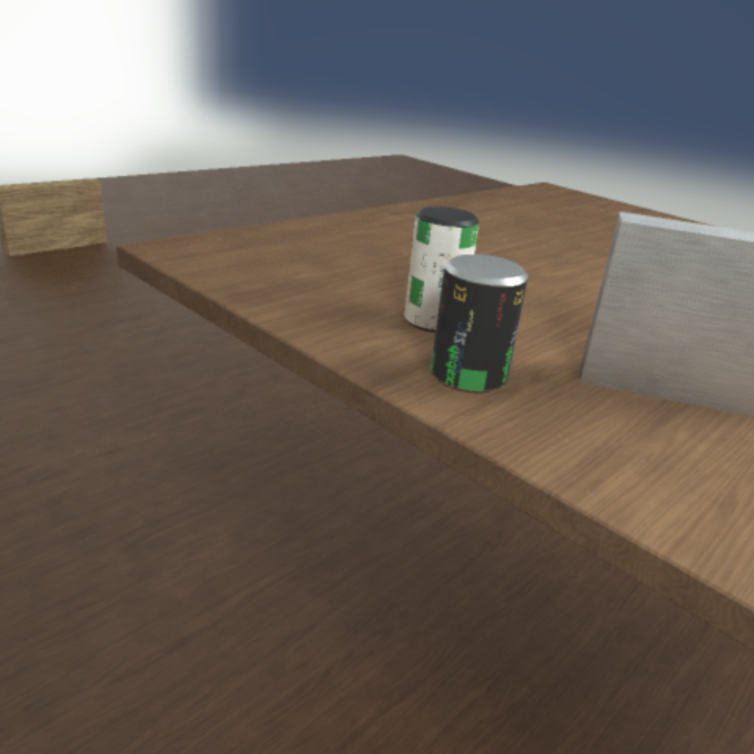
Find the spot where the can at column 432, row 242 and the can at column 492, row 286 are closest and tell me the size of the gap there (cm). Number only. 6
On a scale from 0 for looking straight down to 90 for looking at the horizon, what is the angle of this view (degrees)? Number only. 62
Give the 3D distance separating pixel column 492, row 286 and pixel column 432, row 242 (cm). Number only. 14
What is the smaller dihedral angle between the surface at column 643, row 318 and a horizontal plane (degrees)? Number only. 90
